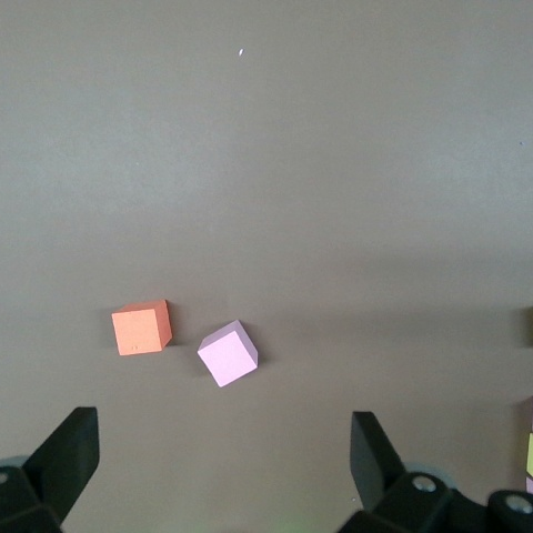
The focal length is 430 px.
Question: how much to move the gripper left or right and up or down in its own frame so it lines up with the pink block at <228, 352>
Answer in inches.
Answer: The gripper should go 0.9 inches to the left and 3.3 inches down.

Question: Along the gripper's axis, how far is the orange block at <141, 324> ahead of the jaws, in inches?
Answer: Looks like 16.2 inches.

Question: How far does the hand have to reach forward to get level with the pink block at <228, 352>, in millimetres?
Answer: Something like 409 millimetres.

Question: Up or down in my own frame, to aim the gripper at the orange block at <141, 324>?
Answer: Go down.

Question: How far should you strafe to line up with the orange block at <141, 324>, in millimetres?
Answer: Approximately 139 millimetres to the left.

